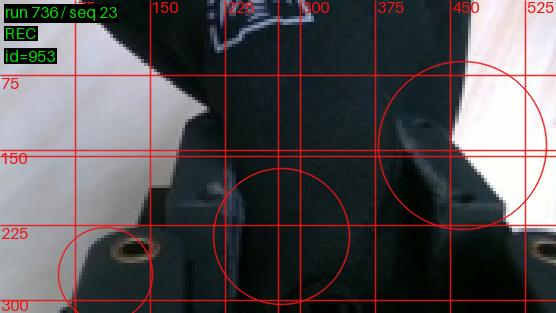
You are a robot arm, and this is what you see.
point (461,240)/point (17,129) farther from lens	point (17,129)
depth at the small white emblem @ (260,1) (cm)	9
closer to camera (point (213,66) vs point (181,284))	point (181,284)
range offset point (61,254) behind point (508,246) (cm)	12
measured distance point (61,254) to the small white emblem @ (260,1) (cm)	14
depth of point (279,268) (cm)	8
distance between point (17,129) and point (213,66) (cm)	14
